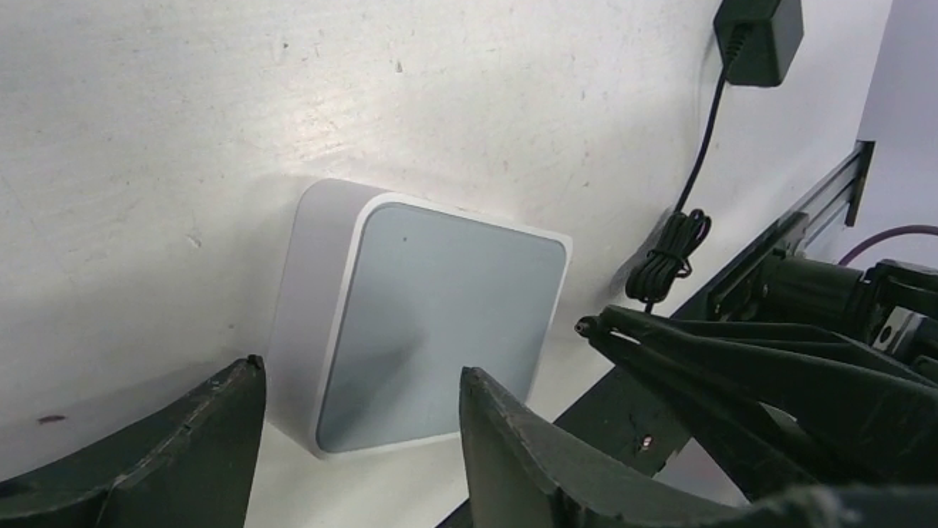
The black adapter brick at (758, 20) is how far from the camera? Answer: I'd say 0.279 meters.
Compute the lateral displacement of the black adapter brick at (758, 20) from the center of the fingertips. Answer: My estimate is 0.176 meters to the right.
